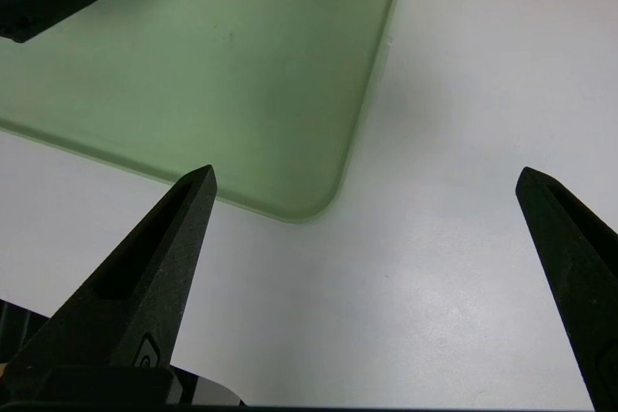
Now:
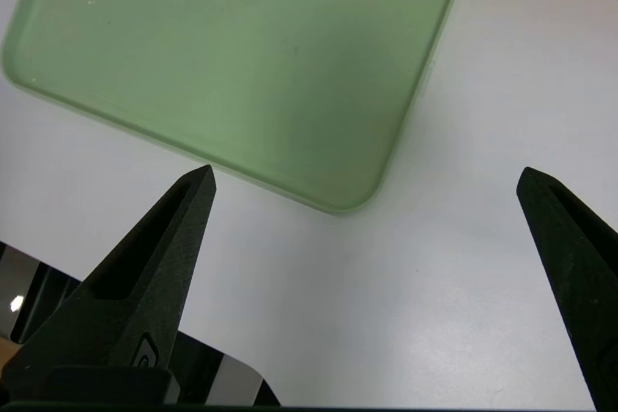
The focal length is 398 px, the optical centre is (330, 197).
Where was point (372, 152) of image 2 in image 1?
[328, 148]
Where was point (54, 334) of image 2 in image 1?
on the gripper
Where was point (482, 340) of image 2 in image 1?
[463, 343]
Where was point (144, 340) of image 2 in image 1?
on the gripper
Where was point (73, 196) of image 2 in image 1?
[5, 222]
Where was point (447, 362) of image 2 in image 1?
[428, 367]
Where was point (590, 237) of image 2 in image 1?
on the gripper
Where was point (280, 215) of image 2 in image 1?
[235, 226]
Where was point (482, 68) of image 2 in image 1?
[446, 39]
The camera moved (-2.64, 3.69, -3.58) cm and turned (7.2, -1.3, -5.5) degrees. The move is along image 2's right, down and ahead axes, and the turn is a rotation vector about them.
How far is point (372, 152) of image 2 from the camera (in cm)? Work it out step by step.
Match in image 1: (328, 148)
Lens distortion: small
With the camera's turn undone = (328, 148) rotated by (-7.2, 1.3, 5.5) degrees = (339, 199)
Parallax in y = 199 − 152 = 47 px
Pixels from centre = 199 − 197 = 2 px
Depth = (focal length × move down − pixels from centre × move ahead) / parallax = (398 × 3.69 − 2 × (-3.58)) / 47 = (1468.62 − (-7.16)) / 47 = 1475.78 / 47 = 31.4 cm
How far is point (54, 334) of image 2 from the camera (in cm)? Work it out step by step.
Match in image 1: it moves with the camera, so can't triangulate
Depth ≈ 6.3 cm
